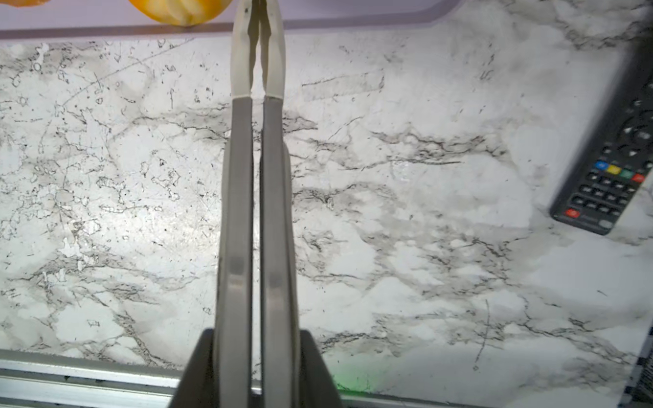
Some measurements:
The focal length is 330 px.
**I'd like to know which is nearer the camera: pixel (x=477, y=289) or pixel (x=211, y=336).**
Pixel (x=211, y=336)

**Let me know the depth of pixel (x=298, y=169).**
24.7 centimeters

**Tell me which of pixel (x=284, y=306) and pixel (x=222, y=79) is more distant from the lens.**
Pixel (x=222, y=79)

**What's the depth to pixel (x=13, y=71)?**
18.7 centimeters

